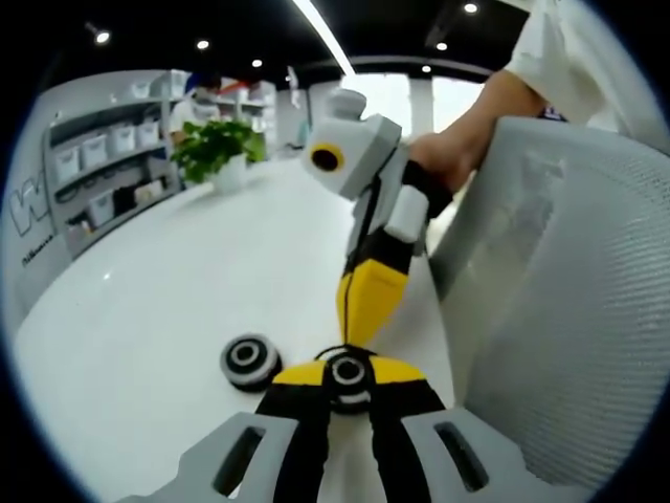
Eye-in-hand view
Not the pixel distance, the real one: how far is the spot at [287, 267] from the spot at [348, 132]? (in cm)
16.7 cm.
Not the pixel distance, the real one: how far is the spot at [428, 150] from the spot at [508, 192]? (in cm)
8.7 cm.
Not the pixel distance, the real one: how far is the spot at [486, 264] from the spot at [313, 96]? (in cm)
540.3 cm.
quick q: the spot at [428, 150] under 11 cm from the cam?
No.
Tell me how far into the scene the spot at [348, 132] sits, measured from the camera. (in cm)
14.4 cm.
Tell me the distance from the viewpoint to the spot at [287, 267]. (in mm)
256 mm.
